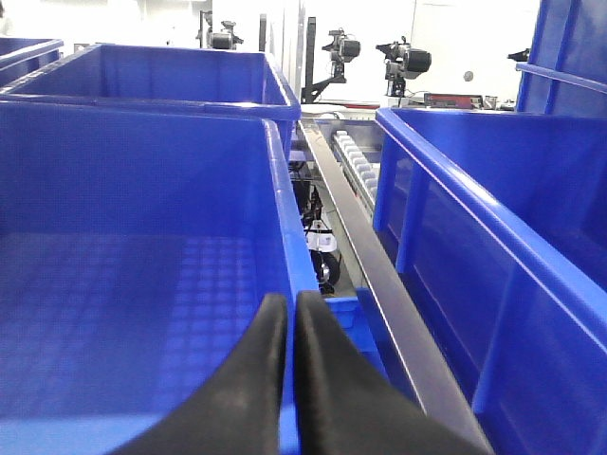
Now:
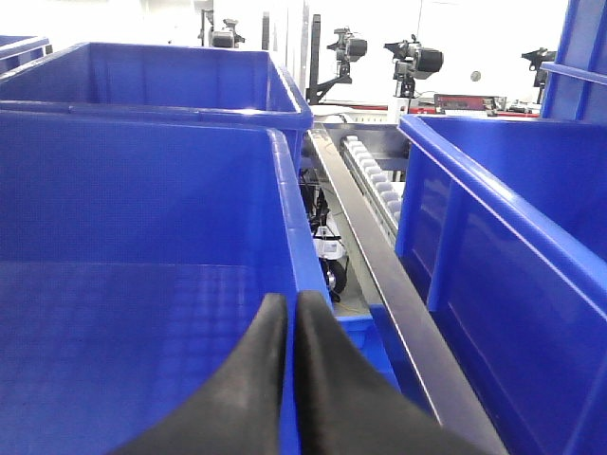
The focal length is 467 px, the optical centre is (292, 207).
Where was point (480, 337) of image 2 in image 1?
[436, 290]
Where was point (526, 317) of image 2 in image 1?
[466, 265]
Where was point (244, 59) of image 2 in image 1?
[242, 59]
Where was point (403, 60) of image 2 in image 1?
[394, 60]
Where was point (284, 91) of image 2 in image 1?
[277, 87]
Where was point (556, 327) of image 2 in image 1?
[484, 269]
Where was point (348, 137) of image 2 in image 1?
[338, 132]
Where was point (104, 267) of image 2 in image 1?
[120, 239]
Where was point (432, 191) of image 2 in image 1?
[401, 172]
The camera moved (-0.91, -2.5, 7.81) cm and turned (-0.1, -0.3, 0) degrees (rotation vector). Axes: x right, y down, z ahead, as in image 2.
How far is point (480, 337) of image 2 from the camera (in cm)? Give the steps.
In image 1: (436, 290)
Lens distortion: small
Without the rotation = (436, 290) rotated by (0.1, 0.3, 0) degrees = (439, 289)
Parallax in y = 289 - 337 = -48 px
Pixels from centre = 289 - 207 = 82 px
Depth = (focal length * move down - pixels from centre * move ahead) / parallax = (467 * (-2.5) - 82 * 7.81) / (-48) = (-1167.5 - 640.42) / (-48) = -1807.92 / (-48) = 37.7 cm
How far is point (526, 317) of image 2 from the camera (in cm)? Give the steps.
In image 1: (466, 265)
Lens distortion: small
Without the rotation = (466, 265) rotated by (0.1, 0.3, 0) degrees = (469, 264)
Parallax in x = 469 - 526 = -57 px
Pixels from centre = 469 - 292 = 177 px
Depth = (focal length * move right - pixels from centre * move ahead) / parallax = (467 * (-0.91) - 177 * 7.81) / (-57) = (-424.97 - 1382.37) / (-57) = -1807.34 / (-57) = 31.7 cm
